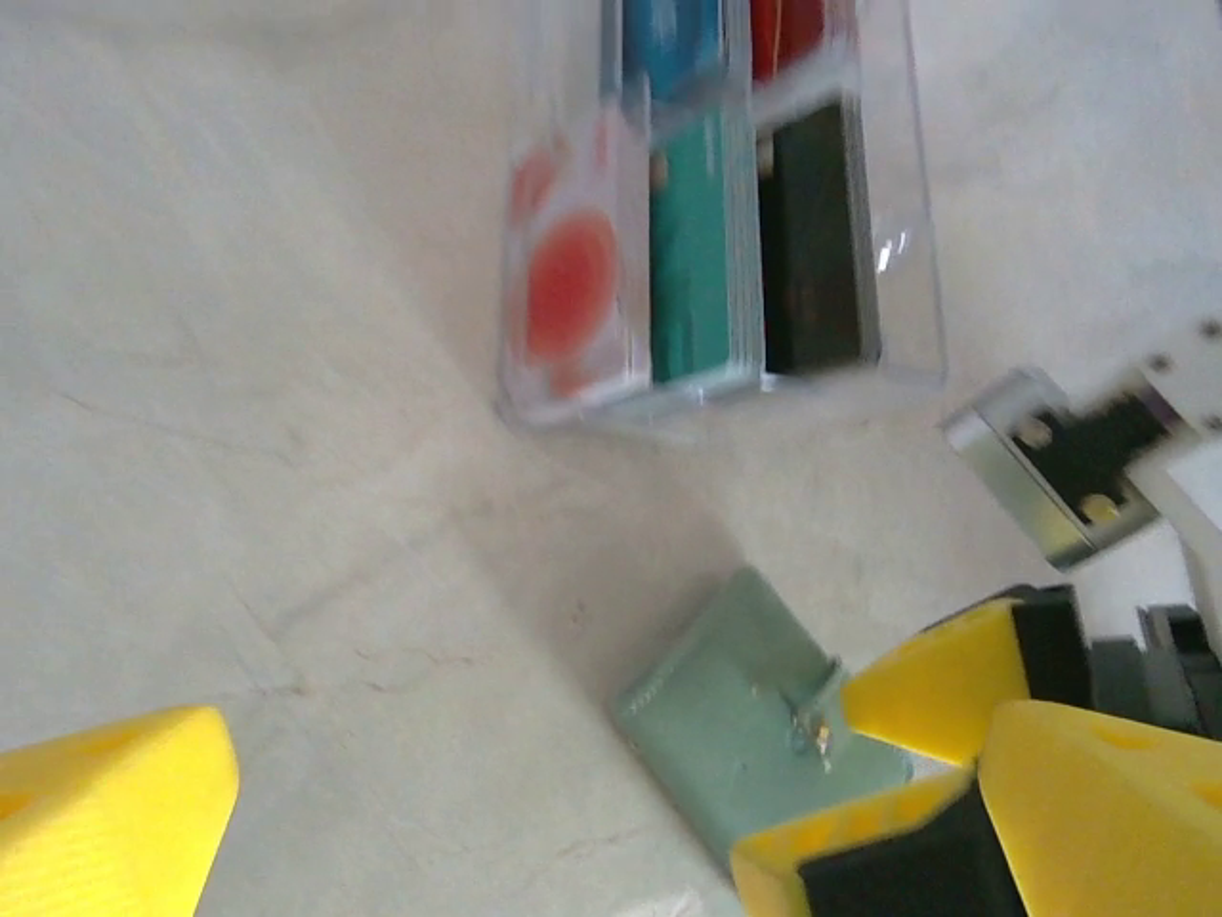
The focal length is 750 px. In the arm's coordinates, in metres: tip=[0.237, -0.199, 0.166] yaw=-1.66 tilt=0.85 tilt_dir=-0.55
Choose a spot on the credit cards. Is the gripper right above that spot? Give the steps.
Credit cards: at (692, 249)
Where the gripper would land: (376, 707)
Error right in the picture ≈ 0.070 m
Error up in the picture ≈ 0.132 m
Picture right, in the arm's axes = (cos(yaw), sin(yaw)) = (cos(-1.66), sin(-1.66)) = (-0.089, -0.996)
Picture up, in the arm's axes = (-sin(yaw), cos(yaw)) = (0.996, -0.089)
Move = error right × picture right + error up × picture up = 0.070 × (-0.089, -0.996) + 0.132 × (0.996, -0.089) = (0.125, -0.081) m
Goal = tip + move = (0.237, -0.199) + (0.125, -0.081) = (0.362, -0.280) m
Length of the move = √(0.125² + (-0.081)²) = 0.149 m
Lined up (within 0.02 m)? 0.149 ≥ 0.02, so no
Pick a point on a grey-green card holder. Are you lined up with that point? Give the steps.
Grey-green card holder: at (736, 717)
Where the gripper would land: (376, 707)
Error right in the picture ≈ 0.112 m
Error up in the picture ≈ -0.005 m
Picture right, in the arm's axes = (cos(yaw), sin(yaw)) = (cos(-1.66), sin(-1.66)) = (-0.089, -0.996)
Picture up, in the arm's axes = (-sin(yaw), cos(yaw)) = (0.996, -0.089)
Move = error right × picture right + error up × picture up = 0.112 × (-0.089, -0.996) + (-0.005) × (0.996, -0.089) = (-0.015, -0.111) m
Goal = tip + move = (0.237, -0.199) + (-0.015, -0.111) = (0.222, -0.310) m
Length of the move = √((-0.015)² + (-0.111)²) = 0.112 m
Lined up (within 0.02 m)? 0.112 ≥ 0.02, so no
